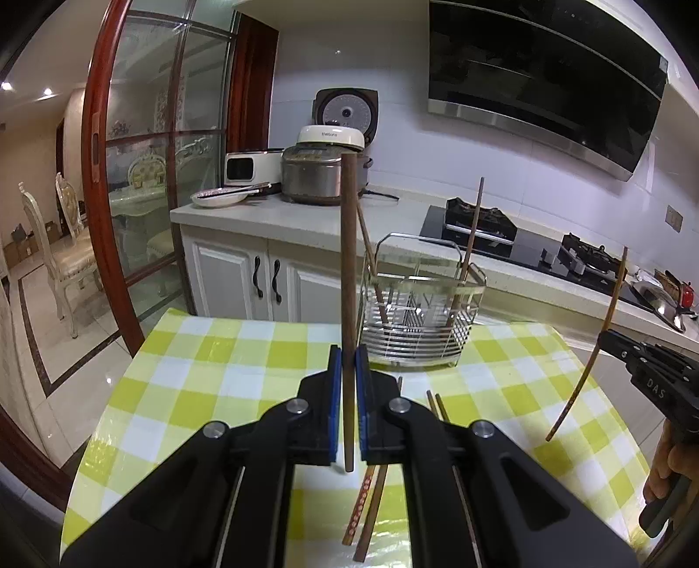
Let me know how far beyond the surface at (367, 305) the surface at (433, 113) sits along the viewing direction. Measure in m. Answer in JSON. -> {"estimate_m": 0.518}
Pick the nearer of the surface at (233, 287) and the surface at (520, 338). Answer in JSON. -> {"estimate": "surface at (520, 338)"}
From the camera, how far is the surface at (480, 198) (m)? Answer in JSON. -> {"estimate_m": 0.332}
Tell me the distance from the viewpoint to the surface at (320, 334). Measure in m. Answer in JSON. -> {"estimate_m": 0.428}
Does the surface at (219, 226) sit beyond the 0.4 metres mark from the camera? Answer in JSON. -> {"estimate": true}
